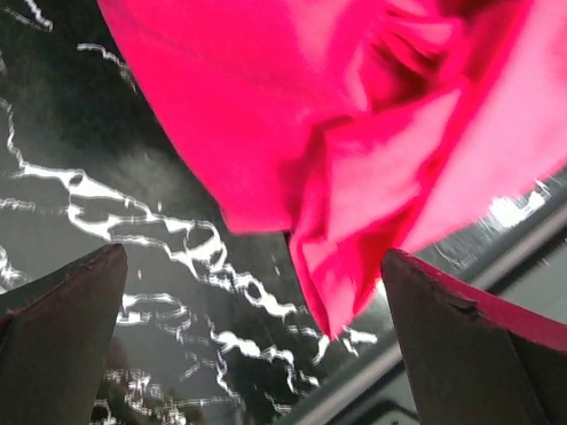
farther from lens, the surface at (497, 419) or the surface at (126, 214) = The surface at (126, 214).
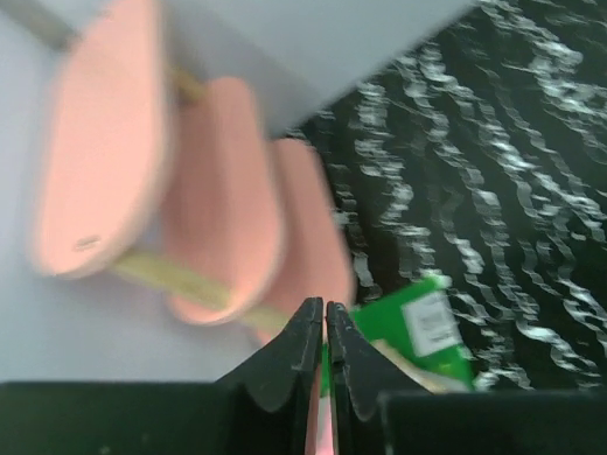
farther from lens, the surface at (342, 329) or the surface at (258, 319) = The surface at (258, 319).
